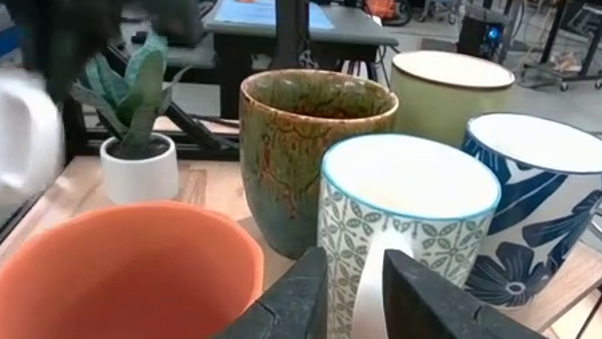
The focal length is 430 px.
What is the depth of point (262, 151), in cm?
27.3
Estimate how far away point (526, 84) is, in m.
5.091
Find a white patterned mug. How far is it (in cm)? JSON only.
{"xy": [554, 164], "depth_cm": 24.0}
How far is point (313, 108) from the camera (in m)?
0.333
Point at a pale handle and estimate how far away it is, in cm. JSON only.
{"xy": [38, 144], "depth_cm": 29.4}
